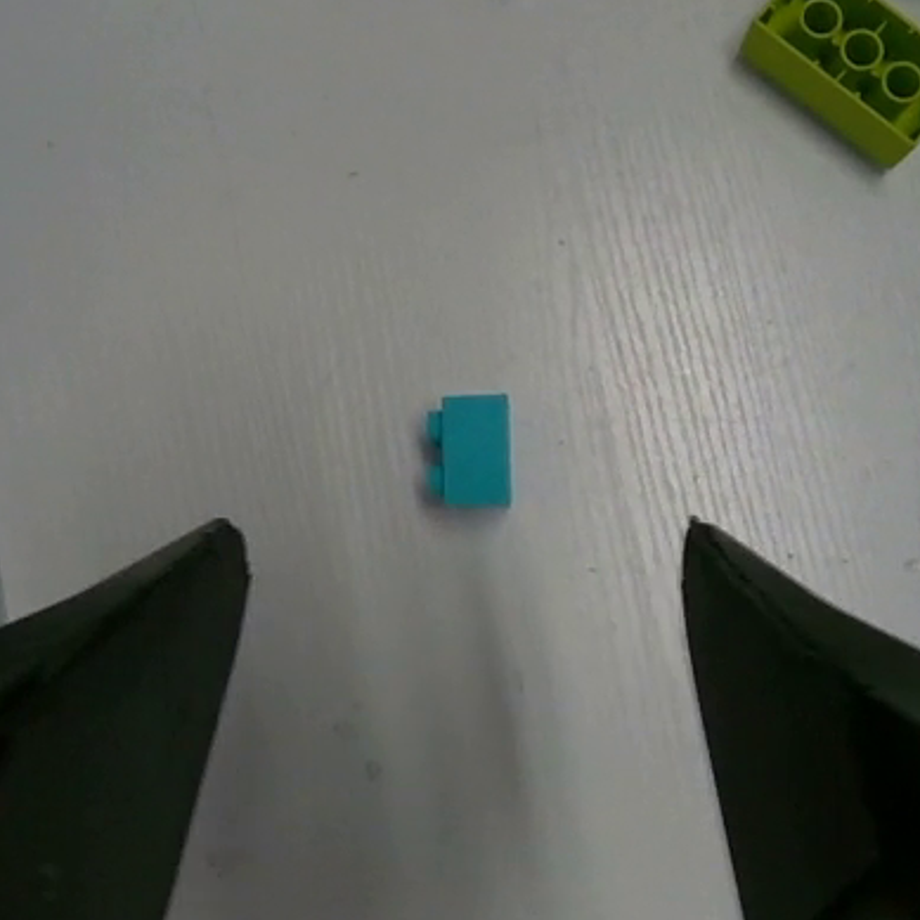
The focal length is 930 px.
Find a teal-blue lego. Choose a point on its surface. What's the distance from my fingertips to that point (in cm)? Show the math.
Where the fingertips would meet: pixel (462, 545), depth ≈ 14.9 cm
Teal-blue lego: pixel (467, 429), depth ≈ 26.4 cm
Ahead = object depth - fingertip depth = 26.4 - 14.9 = 11.5 cm
Right of the fingertips ≈ -0.4 cm
Down from the fingertips ≈ -2.0 cm
Total distance = √(ahead² + right² + down²) = √(11.5² + (-0.4)² + (-2.0)²) = 11.7 cm
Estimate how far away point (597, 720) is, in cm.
28.6
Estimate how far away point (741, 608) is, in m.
0.115
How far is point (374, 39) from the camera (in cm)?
30.8
